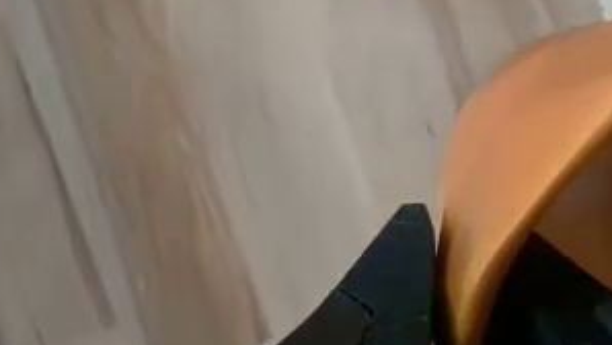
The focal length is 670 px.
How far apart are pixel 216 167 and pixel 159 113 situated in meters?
0.02

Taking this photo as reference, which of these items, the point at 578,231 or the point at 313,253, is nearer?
the point at 578,231

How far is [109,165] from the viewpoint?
0.22 metres

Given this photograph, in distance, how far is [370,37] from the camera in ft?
0.67

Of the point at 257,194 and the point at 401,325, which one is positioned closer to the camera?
the point at 401,325

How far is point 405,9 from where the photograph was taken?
202mm

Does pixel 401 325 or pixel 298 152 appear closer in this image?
pixel 401 325

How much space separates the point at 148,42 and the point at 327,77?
0.184ft

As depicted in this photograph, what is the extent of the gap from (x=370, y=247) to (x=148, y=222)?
139 millimetres

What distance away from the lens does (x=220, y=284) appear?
216mm

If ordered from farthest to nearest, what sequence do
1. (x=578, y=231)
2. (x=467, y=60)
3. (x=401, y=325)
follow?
(x=467, y=60) > (x=578, y=231) > (x=401, y=325)

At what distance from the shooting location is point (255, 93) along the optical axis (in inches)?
8.25

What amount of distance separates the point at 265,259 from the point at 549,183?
156 mm

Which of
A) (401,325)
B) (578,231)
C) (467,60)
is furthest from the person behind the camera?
(467,60)

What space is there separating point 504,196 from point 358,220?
0.14 m

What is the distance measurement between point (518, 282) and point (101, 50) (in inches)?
6.69

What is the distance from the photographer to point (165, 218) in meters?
0.22

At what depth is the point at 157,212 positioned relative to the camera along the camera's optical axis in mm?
216

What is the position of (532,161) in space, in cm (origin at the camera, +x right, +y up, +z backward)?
(2.6, 0.1, -7.2)

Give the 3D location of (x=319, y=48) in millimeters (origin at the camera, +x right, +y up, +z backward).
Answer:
(5, 39, -206)

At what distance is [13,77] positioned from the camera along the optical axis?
8.53 inches

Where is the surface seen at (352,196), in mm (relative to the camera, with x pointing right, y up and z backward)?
(15, -7, -209)

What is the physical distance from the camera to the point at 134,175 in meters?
0.22
